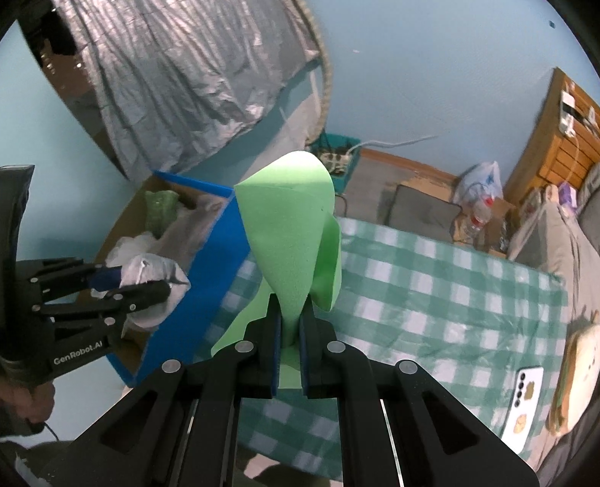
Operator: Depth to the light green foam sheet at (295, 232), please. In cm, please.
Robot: Approximately 9.9 cm.
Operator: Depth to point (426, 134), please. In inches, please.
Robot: Approximately 40.2 in.
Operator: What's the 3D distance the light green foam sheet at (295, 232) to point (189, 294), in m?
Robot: Approximately 0.228 m.
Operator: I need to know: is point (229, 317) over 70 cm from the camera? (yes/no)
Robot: No.
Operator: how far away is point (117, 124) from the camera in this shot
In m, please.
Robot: Approximately 0.341 m.
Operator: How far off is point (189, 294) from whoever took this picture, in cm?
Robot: Approximately 26.8 cm.
